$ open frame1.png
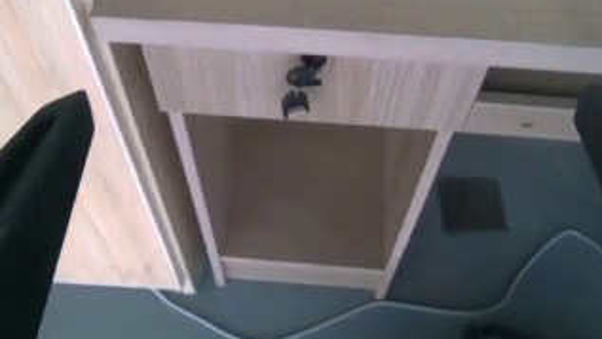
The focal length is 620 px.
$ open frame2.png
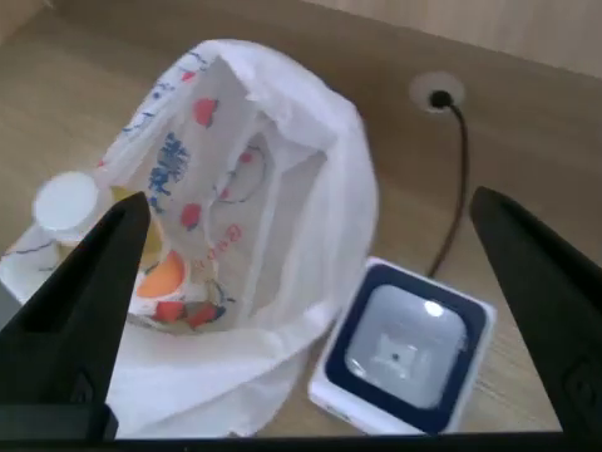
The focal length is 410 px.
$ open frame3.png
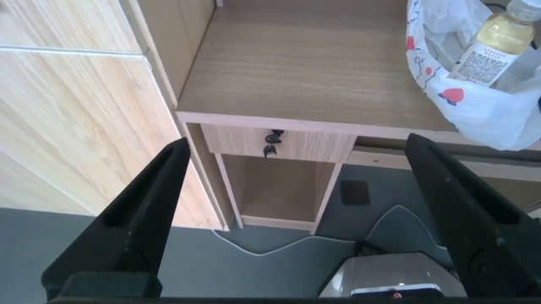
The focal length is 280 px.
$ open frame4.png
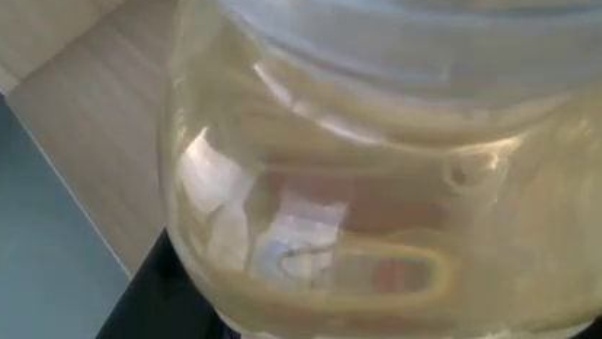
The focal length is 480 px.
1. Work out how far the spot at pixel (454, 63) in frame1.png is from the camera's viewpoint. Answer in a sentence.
The spot at pixel (454, 63) in frame1.png appears at a camera distance of 20.6in.
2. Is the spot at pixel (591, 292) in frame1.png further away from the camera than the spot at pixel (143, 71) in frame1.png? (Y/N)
Y
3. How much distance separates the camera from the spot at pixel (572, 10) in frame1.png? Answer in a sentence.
The distance from the camera to the spot at pixel (572, 10) in frame1.png is 19.6in.
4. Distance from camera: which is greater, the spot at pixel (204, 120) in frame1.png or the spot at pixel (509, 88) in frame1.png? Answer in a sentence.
Of the spot at pixel (204, 120) in frame1.png and the spot at pixel (509, 88) in frame1.png, the more remote from the camera is the spot at pixel (204, 120) in frame1.png.
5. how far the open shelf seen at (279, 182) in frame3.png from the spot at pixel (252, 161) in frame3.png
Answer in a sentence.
A string stretched from the open shelf seen at (279, 182) in frame3.png to the spot at pixel (252, 161) in frame3.png would measure 5.5in.
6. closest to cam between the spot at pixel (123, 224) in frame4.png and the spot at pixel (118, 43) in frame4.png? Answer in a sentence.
Comparing how far the spot at pixel (123, 224) in frame4.png and the spot at pixel (118, 43) in frame4.png are from the camera, the nearer is the spot at pixel (123, 224) in frame4.png.
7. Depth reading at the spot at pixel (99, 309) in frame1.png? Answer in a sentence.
The distance from the camera to the spot at pixel (99, 309) in frame1.png is 43.4in.
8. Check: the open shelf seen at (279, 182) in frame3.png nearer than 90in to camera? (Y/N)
Y
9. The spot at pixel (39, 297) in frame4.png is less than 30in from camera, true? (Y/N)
N
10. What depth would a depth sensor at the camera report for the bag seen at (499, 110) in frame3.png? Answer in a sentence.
The estimated depth of the bag seen at (499, 110) in frame3.png from the camera is 15.4in.
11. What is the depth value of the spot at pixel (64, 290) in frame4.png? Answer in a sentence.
Measured from the camera, the spot at pixel (64, 290) in frame4.png is 49.7in away.
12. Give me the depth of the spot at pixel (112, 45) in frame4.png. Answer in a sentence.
The spot at pixel (112, 45) in frame4.png is at a depth of 21.0in.
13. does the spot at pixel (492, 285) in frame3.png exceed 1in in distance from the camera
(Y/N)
Y
